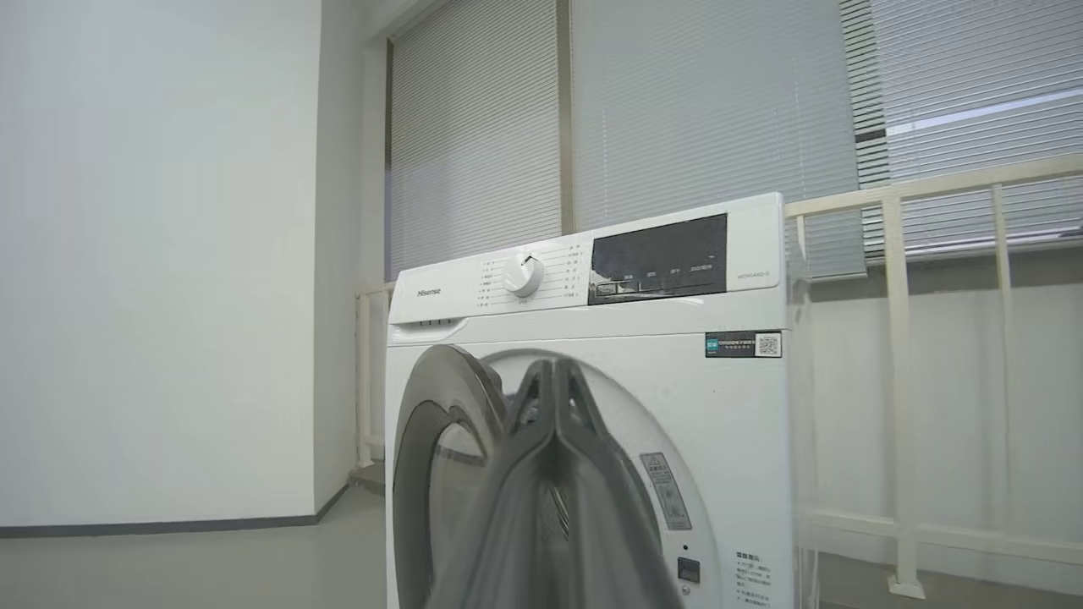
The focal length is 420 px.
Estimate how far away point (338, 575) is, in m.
1.125
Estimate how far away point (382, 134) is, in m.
1.919
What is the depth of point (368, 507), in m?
1.598
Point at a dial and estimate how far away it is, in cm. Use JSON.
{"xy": [525, 269], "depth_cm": 47.8}
